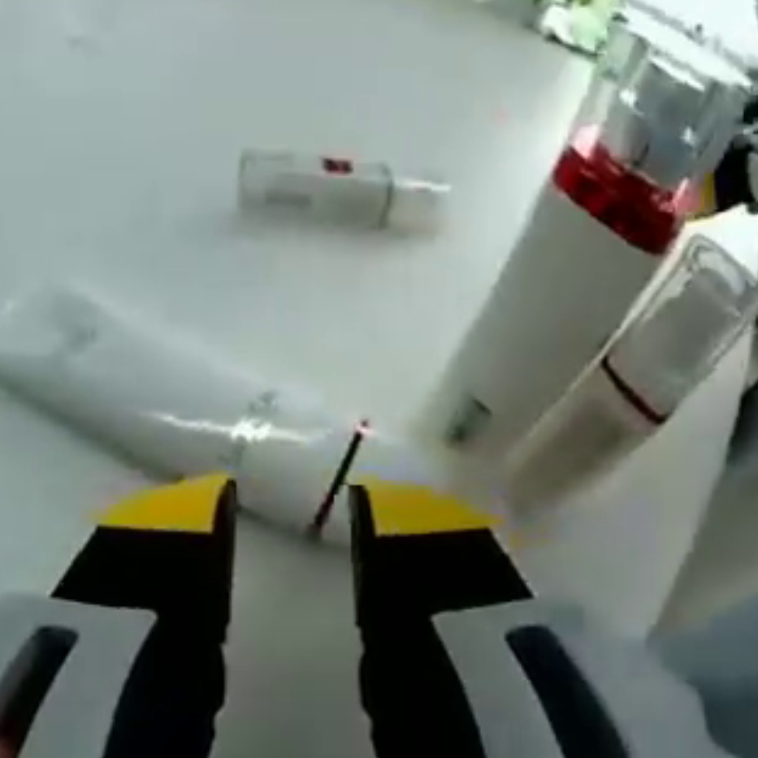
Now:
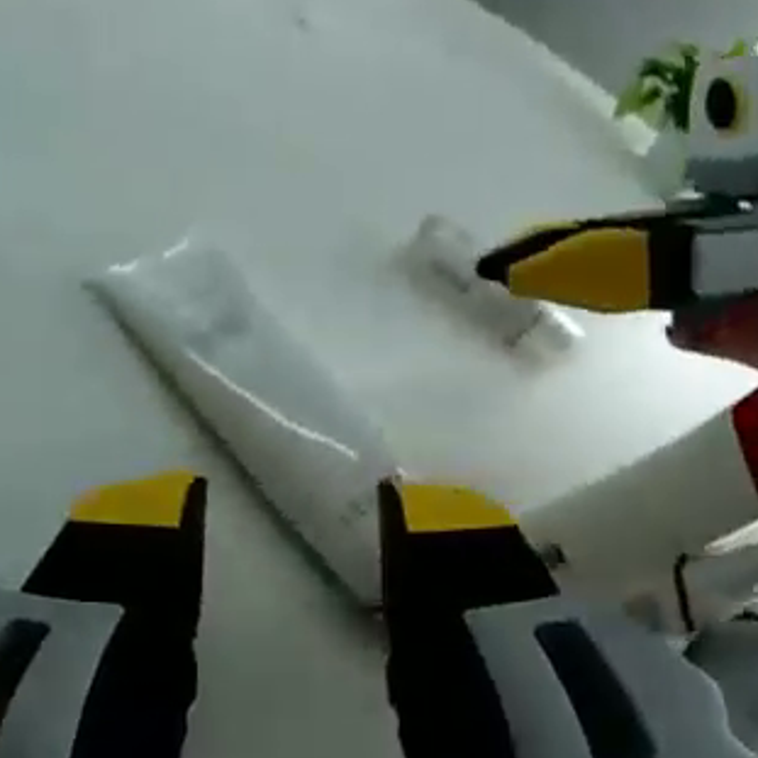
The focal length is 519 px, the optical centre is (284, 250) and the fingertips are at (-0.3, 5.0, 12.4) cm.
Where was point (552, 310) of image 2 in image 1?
[405, 181]
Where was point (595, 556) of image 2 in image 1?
[518, 380]
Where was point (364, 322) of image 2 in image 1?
[220, 279]
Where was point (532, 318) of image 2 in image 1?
[386, 193]
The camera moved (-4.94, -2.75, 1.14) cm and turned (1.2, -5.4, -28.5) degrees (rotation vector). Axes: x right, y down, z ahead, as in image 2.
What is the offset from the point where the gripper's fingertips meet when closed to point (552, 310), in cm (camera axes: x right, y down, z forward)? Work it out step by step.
In image 1: (405, 181)
Lens distortion: too large to triangulate
Estimated depth: about 26.4 cm
Right of the camera: about 15.1 cm
Down from the camera: about 3.4 cm
From the fingertips = (right, down, depth) - fingertips = (15.1, 3.4, 26.4) - (-0.3, 5.0, 12.4) = (15.4, -1.6, 14.0) cm
Between the fingers? no
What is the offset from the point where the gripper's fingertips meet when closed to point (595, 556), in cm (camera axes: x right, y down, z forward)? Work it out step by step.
In image 1: (518, 380)
Lens distortion: too large to triangulate
Estimated depth: about 13.0 cm
Right of the camera: about 10.6 cm
Down from the camera: about 10.5 cm
From the fingertips = (right, down, depth) - fingertips = (10.6, 10.5, 13.0) - (-0.3, 5.0, 12.4) = (10.9, 5.5, 0.6) cm
Between the fingers? no
